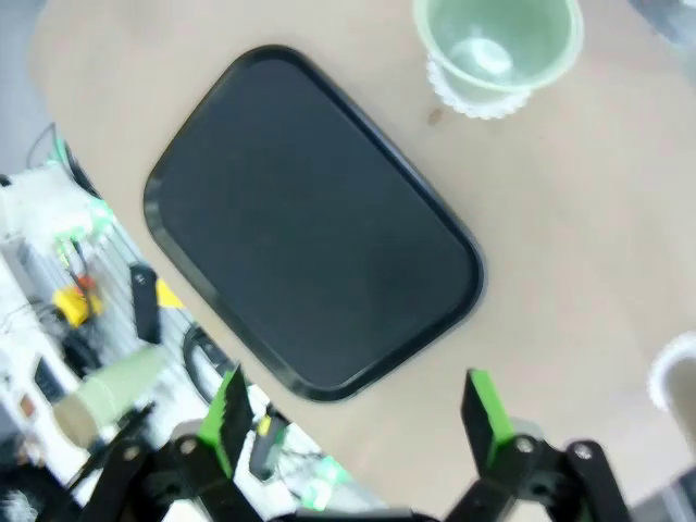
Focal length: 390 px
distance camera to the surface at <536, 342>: 364 millimetres
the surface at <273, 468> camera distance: 658 millimetres
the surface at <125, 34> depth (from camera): 364 millimetres
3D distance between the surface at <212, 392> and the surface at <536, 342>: 567 millimetres
